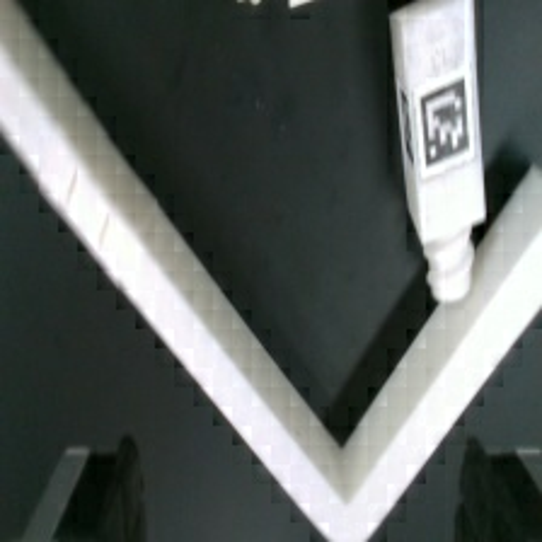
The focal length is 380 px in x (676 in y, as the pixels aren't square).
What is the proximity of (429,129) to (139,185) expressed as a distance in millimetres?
160

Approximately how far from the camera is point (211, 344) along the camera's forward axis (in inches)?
8.46

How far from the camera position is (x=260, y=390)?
0.224 metres

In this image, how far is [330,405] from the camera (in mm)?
255

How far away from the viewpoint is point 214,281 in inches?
9.46

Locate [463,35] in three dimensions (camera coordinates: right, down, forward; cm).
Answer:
(8.4, -5.8, 17.1)

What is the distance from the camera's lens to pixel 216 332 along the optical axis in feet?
0.714

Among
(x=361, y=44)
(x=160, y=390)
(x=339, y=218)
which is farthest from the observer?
(x=160, y=390)

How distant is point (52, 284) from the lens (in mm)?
249

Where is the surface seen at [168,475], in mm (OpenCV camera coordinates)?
(-78, 86, 279)

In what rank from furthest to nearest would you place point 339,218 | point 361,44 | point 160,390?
point 160,390 > point 339,218 > point 361,44

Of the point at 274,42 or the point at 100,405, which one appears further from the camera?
the point at 100,405

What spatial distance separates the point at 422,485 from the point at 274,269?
135 mm

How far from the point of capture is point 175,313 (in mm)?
212

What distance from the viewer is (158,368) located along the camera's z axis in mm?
259

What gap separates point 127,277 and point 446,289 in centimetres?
17.3

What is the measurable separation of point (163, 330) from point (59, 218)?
0.084 metres

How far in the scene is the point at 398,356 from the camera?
24.3 centimetres

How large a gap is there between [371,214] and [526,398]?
122 mm

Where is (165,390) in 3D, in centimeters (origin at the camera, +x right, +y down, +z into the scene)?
(-7.5, 4.8, 26.3)

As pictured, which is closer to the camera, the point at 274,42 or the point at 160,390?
the point at 274,42

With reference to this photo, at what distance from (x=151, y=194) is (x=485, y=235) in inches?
7.65
